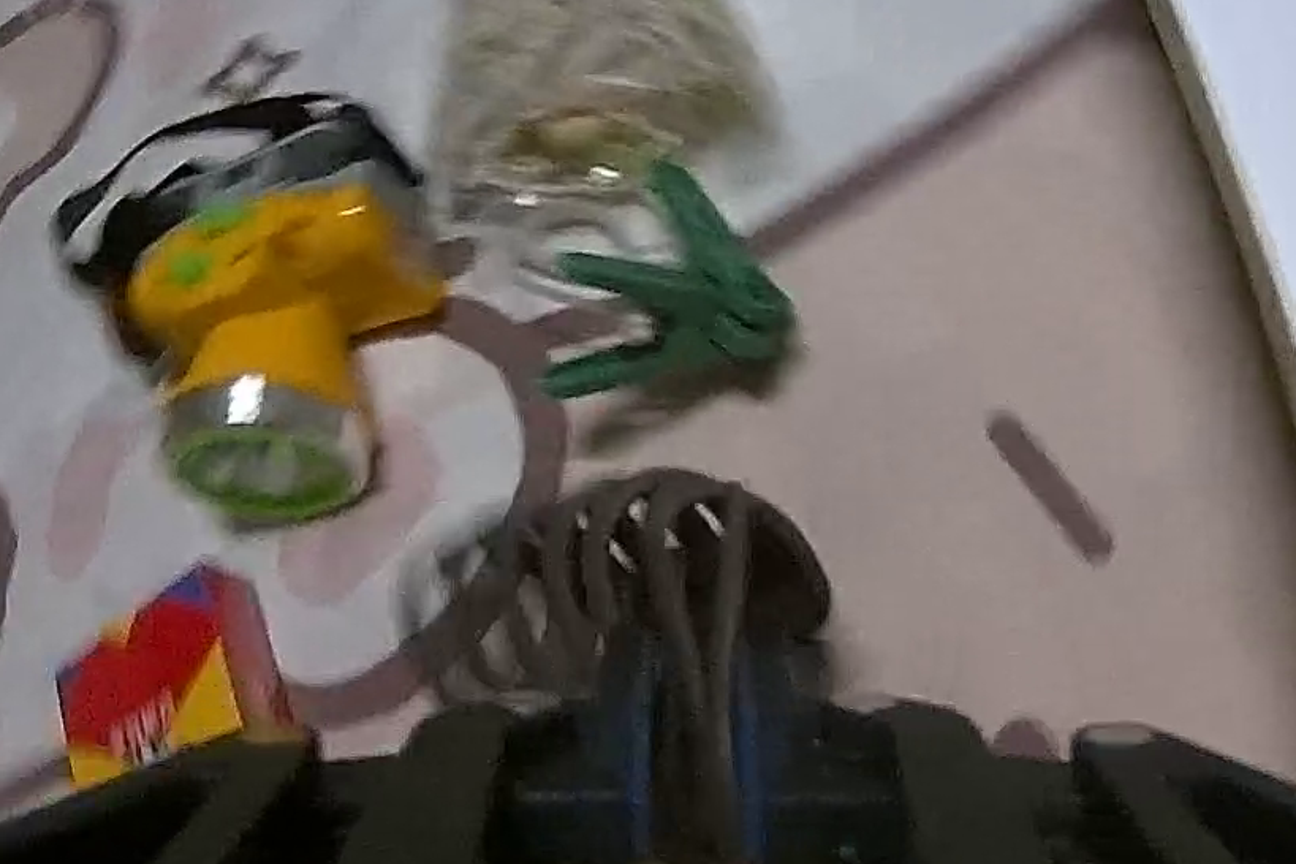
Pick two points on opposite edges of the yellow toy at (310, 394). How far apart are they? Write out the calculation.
True span ≈ 7.4 cm
Endpoints: (258, 197), (340, 506)
Apparent span = sqrt((340 - 258)^2 + (506 - 197)^2) = 320 px
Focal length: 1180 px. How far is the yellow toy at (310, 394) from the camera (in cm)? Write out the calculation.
Depth = focal length * true span / apparent span = 1180 * 7.4 / 320 = 27.3 cm
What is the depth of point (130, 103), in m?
0.37
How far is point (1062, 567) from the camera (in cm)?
20.9
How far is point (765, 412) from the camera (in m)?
0.24
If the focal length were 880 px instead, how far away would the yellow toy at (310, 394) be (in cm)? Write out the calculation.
Depth = focal length * true span / apparent span = 880 * 7.4 / 320 = 20.4 cm
